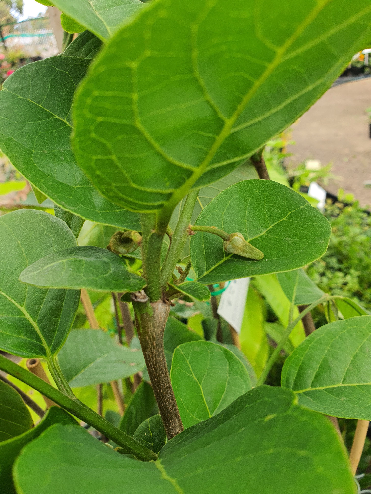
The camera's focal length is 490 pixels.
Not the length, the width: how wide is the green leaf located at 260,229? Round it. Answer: 0.05m
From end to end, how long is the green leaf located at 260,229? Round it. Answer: 0.07m
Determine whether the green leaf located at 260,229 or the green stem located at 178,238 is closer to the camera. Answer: The green stem
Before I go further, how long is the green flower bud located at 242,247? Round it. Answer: 0.02m
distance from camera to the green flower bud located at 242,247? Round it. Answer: 0.23m
